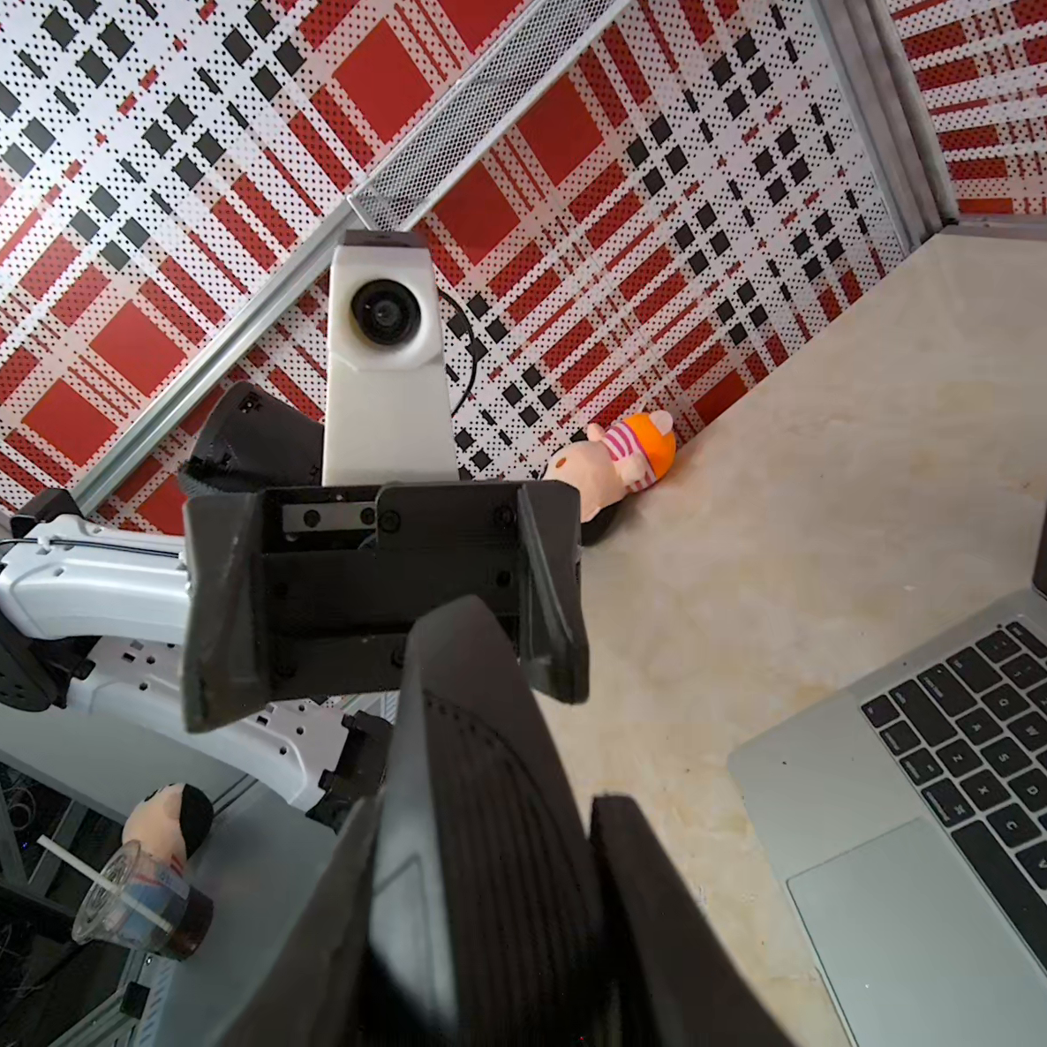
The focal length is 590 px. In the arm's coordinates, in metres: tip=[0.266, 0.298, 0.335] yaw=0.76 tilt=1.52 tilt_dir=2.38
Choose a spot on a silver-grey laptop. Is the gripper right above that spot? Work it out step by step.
Silver-grey laptop: at (1046, 817)
Spot straight below the gripper: (493, 848)
Gap right in the picture: about 0.112 m
Gap up in the picture: about 0.125 m
Picture right, in the arm's axes = (cos(yaw), sin(yaw)) = (cos(0.76), sin(0.76)) = (0.725, 0.689)
Picture up, in the arm's axes = (-sin(yaw), cos(yaw)) = (-0.689, 0.725)
Move = gap right * picture right + gap up * picture up = 0.112 * (0.725, 0.689) + 0.125 * (-0.689, 0.725) = (-0.005, 0.168) m
Target = tip + move = (0.266, 0.298) + (-0.005, 0.168) = (0.261, 0.466) m
Length of the move = sqrt((-0.005)^2 + 0.168^2) = 0.168 m
Lined up (within 0.02 m)? 0.168 >= 0.02, so no
